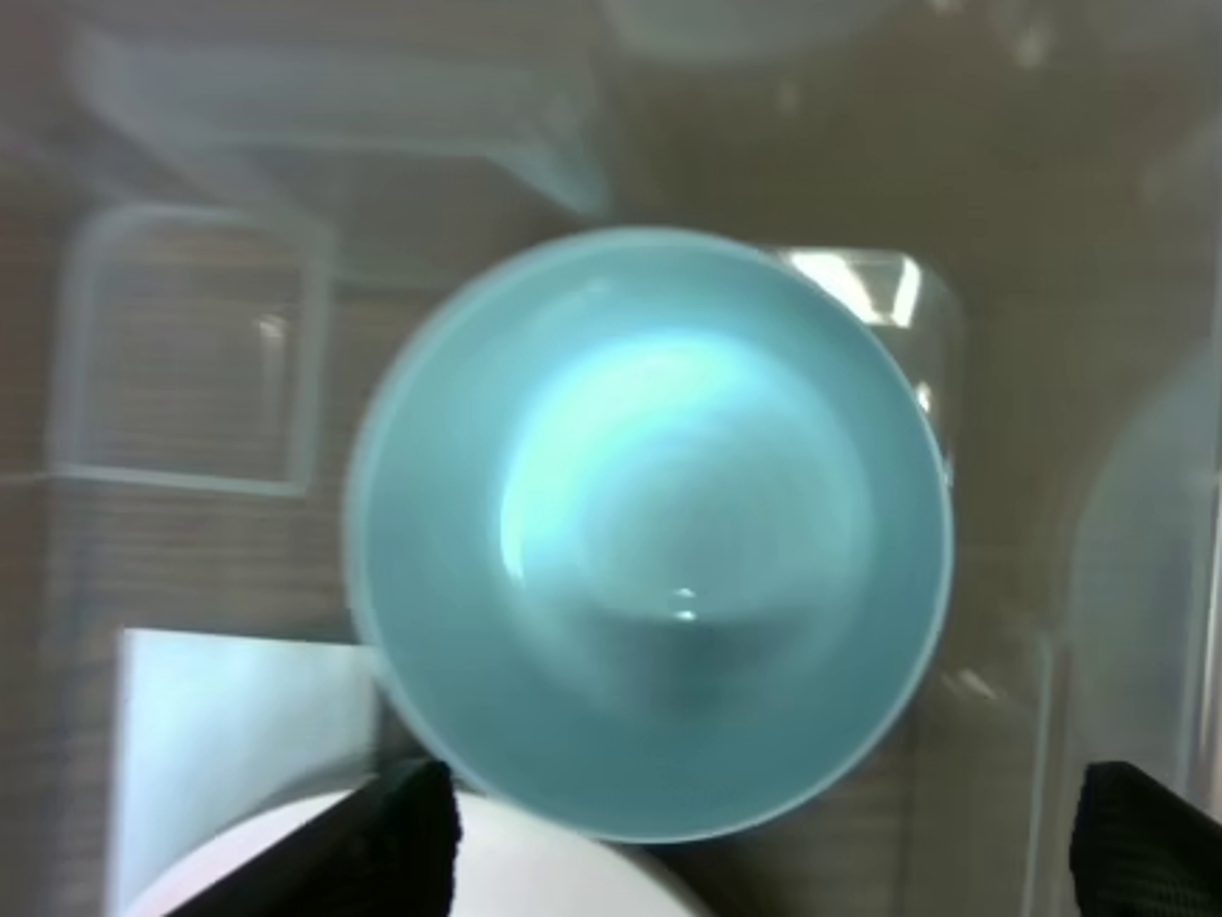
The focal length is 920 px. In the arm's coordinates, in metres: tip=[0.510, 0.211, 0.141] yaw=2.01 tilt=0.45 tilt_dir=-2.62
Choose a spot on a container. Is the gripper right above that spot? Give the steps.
Container: at (196, 168)
Going straight down, the gripper lands at: (775, 621)
Error right in the picture ≈ -0.156 m
Error up in the picture ≈ 0.121 m
Picture right, in the arm's axes = (cos(yaw), sin(yaw)) = (cos(2.01), sin(2.01)) = (-0.425, 0.905)
Picture up, in the arm's axes = (-sin(yaw), cos(yaw)) = (-0.905, -0.425)
Move = error right · picture right + error up · picture up = -0.156 · (-0.425, 0.905) + 0.121 · (-0.905, -0.425) = (-0.043, -0.193) m
New position = tip + move = (0.510, 0.211) + (-0.043, -0.193) = (0.467, 0.018) m
Length of the move = √((-0.043)² + (-0.193)²) = 0.198 m
Lined up (within 0.02 m)? 0.198 ≥ 0.02, so no
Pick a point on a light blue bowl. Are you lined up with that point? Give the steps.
Light blue bowl: at (649, 522)
Going straight down, the gripper lands at: (775, 621)
Error right in the picture ≈ -0.029 m
Error up in the picture ≈ 0.027 m
Picture right, in the arm's axes = (cos(yaw), sin(yaw)) = (cos(2.01), sin(2.01)) = (-0.425, 0.905)
Picture up, in the arm's axes = (-sin(yaw), cos(yaw)) = (-0.905, -0.425)
Move = error right · picture right + error up · picture up = -0.029 · (-0.425, 0.905) + 0.027 · (-0.905, -0.425) = (-0.012, -0.038) m
New position = tip + move = (0.510, 0.211) + (-0.012, -0.038) = (0.498, 0.173) m
Length of the move = √((-0.012)² + (-0.038)²) = 0.040 m
Lined up (within 0.02 m)? 0.040 ≥ 0.02, so no
